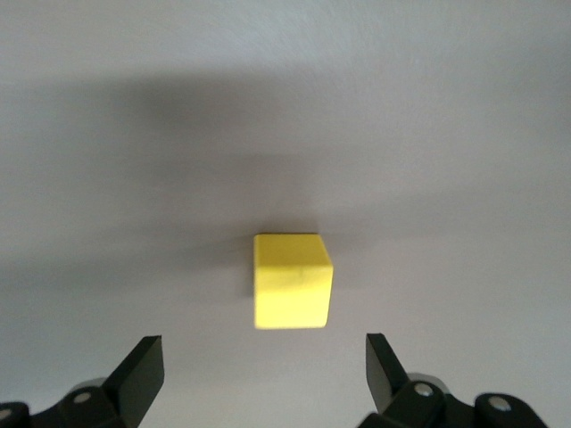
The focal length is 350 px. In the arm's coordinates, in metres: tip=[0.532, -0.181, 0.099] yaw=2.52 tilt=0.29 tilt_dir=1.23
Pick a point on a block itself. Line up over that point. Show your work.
Block itself: pixel (293, 280)
Going straight down, the gripper lands at: (262, 279)
Error right in the image ≈ 0.019 m
Error up in the image ≈ -0.002 m
Image right, in the arm's axes = (cos(yaw), sin(yaw)) = (cos(2.52), sin(2.52)) = (-0.813, 0.582)
Image up, in the arm's axes = (-sin(yaw), cos(yaw)) = (-0.582, -0.813)
Move = error right × image right + error up × image up = 0.019 × (-0.813, 0.582) + (-0.002) × (-0.582, -0.813) = (-0.014, 0.013) m
Target = tip + move = (0.532, -0.181) + (-0.014, 0.013) = (0.518, -0.168) m
Distance to move = √((-0.014)² + 0.013²) = 0.019 m
Lined up already (within 0.02 m)? 0.019 < 0.02, so yes
